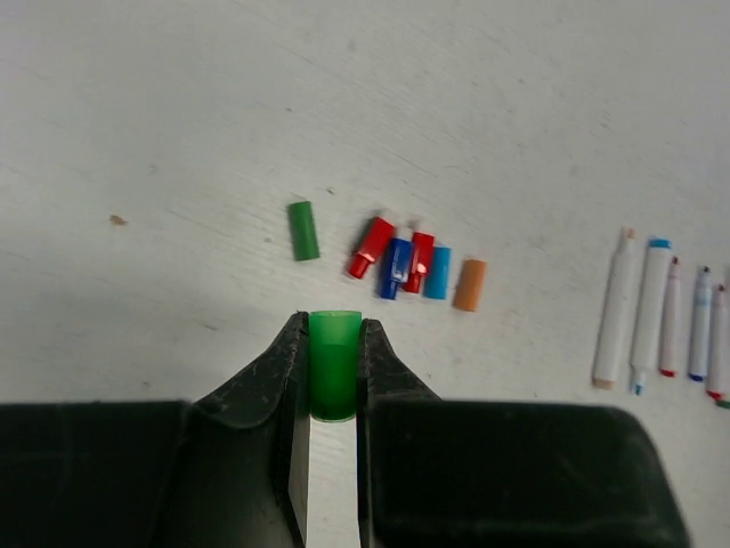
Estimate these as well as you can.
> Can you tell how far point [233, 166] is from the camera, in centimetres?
In camera coordinates, point [233, 166] has a depth of 22.8 centimetres.
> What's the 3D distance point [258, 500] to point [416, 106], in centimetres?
The segment joining point [258, 500] and point [416, 106] has a length of 24.4 centimetres.
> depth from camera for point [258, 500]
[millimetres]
The z-distance from the camera to point [258, 500] is 58 millimetres.
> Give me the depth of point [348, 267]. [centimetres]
Measured from the camera, point [348, 267] is 24.9 centimetres away.
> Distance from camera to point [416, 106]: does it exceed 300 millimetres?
No.
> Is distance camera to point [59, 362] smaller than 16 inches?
Yes.
